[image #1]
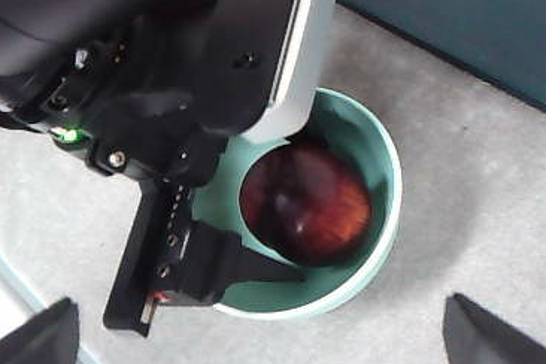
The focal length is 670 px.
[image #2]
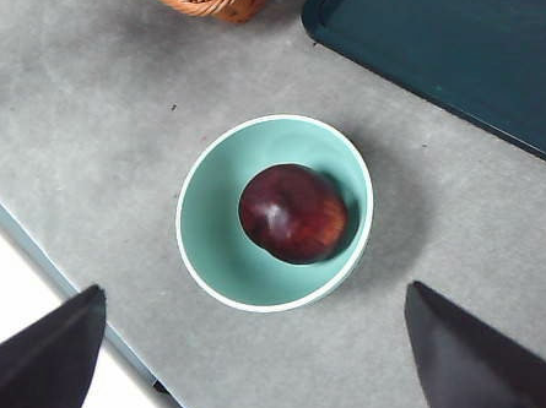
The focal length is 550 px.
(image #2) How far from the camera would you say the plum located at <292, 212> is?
Roughly 311 mm
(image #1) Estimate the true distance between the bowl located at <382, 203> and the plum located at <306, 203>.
Roughly 39 mm
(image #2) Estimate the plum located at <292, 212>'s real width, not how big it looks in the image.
Roughly 65 mm
